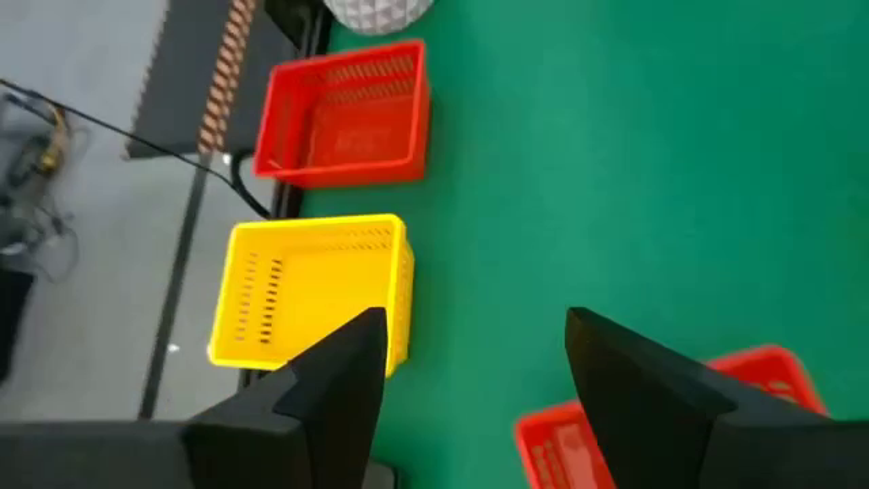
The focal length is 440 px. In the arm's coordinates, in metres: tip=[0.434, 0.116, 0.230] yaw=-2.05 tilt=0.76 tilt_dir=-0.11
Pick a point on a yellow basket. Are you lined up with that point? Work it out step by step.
Yellow basket: pixel (312, 269)
Where the gripper would land, going straight down: (555, 378)
Gap right in the picture ≈ -0.196 m
Gap up in the picture ≈ 0.094 m
Picture right, in the arm's axes = (cos(yaw), sin(yaw)) = (cos(-2.05), sin(-2.05)) = (-0.461, -0.887)
Picture up, in the arm's axes = (-sin(yaw), cos(yaw)) = (0.887, -0.461)
Move = gap right · picture right + gap up · picture up = -0.196 · (-0.461, -0.887) + 0.094 · (0.887, -0.461) = (0.174, 0.131) m
Target = tip + move = (0.434, 0.116) + (0.174, 0.131) = (0.608, 0.247) m
Distance to move = √(0.174² + 0.131²) = 0.218 m
Lined up (within 0.02 m)? 0.218 ≥ 0.02, so no
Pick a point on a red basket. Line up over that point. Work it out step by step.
Red basket: pixel (345, 116)
Where the gripper would land, going straight down: (555, 378)
Gap right in the picture ≈ -0.171 m
Gap up in the picture ≈ 0.240 m
Picture right, in the arm's axes = (cos(yaw), sin(yaw)) = (cos(-2.05), sin(-2.05)) = (-0.461, -0.887)
Picture up, in the arm's axes = (-sin(yaw), cos(yaw)) = (0.887, -0.461)
Move = gap right · picture right + gap up · picture up = -0.171 · (-0.461, -0.887) + 0.240 · (0.887, -0.461) = (0.292, 0.041) m
Target = tip + move = (0.434, 0.116) + (0.292, 0.041) = (0.726, 0.157) m
Distance to move = √(0.292² + 0.041²) = 0.295 m
Lined up before moving (within 0.02 m)? 0.295 ≥ 0.02, so no
